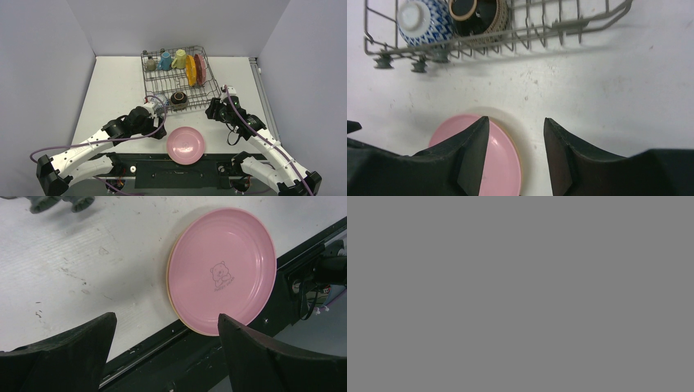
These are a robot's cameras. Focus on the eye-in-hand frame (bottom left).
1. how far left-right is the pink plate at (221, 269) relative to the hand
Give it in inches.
3.4 inches to the right
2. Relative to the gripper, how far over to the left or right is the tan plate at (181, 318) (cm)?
1.7 centimeters to the right
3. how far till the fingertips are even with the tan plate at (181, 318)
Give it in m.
0.062 meters
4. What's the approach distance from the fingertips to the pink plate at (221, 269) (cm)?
14.5 centimeters
